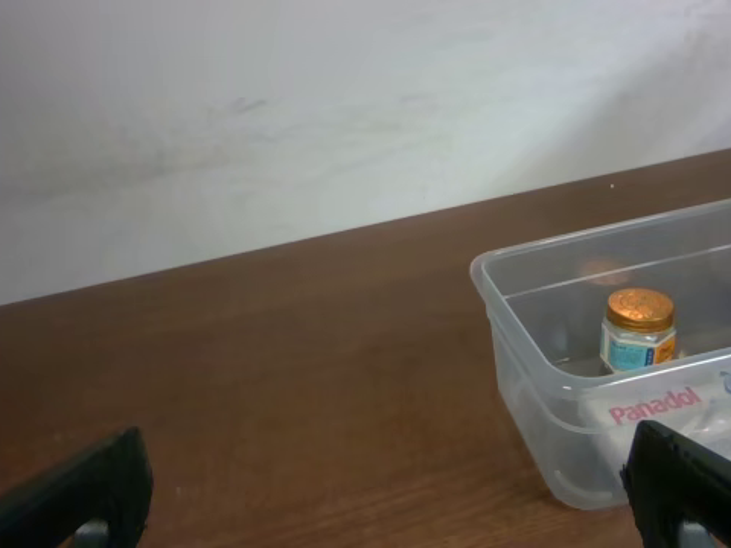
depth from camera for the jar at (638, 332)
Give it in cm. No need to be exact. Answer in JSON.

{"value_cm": 30}

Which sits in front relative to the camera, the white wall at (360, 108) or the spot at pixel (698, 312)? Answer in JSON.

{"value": "spot at pixel (698, 312)"}

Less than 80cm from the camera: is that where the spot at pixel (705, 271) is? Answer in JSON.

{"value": true}

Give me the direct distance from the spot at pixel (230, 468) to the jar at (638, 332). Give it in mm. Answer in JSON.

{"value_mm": 277}

